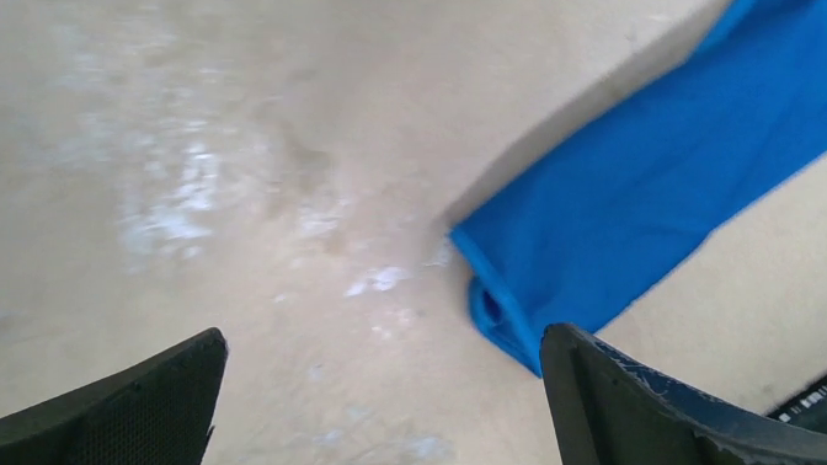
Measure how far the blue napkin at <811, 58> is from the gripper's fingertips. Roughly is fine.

approximately 10 inches

